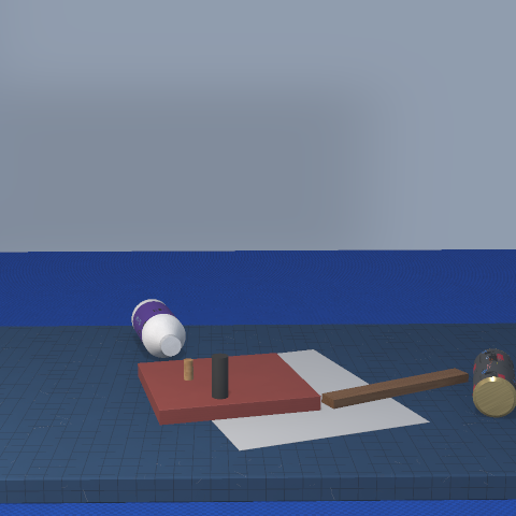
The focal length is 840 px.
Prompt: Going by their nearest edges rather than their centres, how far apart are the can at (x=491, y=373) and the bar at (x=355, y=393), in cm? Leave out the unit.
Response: 1

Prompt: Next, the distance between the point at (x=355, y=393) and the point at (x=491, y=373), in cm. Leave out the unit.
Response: 17

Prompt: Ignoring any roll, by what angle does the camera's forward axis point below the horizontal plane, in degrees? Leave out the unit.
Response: 11

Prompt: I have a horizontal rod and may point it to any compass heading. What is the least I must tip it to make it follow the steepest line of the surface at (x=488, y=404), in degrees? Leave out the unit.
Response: 90

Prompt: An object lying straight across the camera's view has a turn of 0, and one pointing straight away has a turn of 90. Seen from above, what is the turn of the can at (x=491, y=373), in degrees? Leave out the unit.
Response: 76

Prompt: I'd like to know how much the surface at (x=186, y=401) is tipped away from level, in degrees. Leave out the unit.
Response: 0

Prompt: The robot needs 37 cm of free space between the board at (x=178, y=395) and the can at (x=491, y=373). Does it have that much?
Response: no

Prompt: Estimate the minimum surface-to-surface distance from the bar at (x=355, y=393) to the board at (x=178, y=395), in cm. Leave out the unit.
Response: 1

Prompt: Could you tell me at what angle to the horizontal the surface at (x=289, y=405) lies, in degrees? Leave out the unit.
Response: 90

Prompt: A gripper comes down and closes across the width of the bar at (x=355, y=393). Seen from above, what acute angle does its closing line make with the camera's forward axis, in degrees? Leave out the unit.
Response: 30

